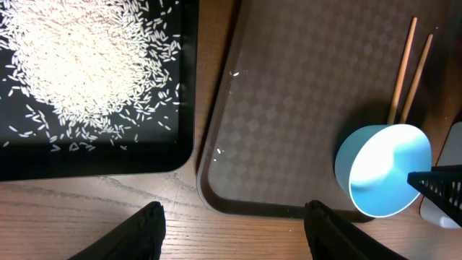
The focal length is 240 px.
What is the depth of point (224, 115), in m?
0.255
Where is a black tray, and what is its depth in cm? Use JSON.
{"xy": [161, 152], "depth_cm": 23.9}
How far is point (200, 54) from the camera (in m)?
0.234
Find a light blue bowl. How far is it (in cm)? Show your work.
Pixel: (385, 151)
Endpoints: (335, 170), (429, 170)
Span in the image = 429 - 335 = 94 px
Real span ≈ 12.0 cm
Depth = focal length × real span / span in the image = 240 × 12.0 / 94 = 30.6 cm
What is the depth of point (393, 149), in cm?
32.2
